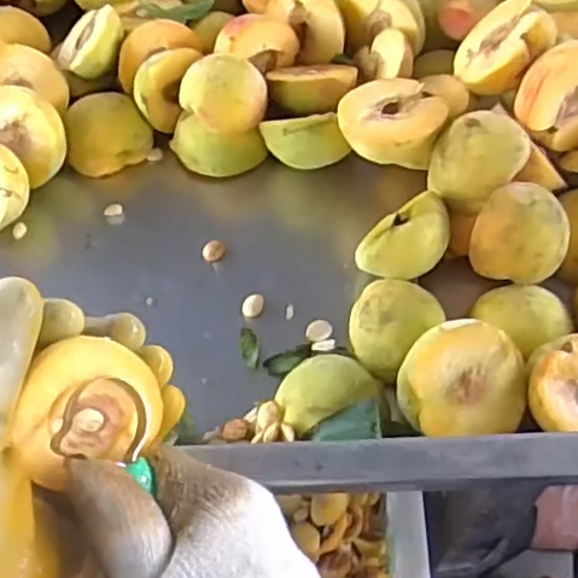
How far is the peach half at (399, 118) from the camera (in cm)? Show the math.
Edge pixels: (336, 113), (449, 113)
Actual span ~ 7.1 cm
Apparent span = 449 - 336 = 113 px
Focal length ~ 740 px
Distance = focal length * actual span / apparent span = 740 * 7.1 / 113 = 46.5 cm
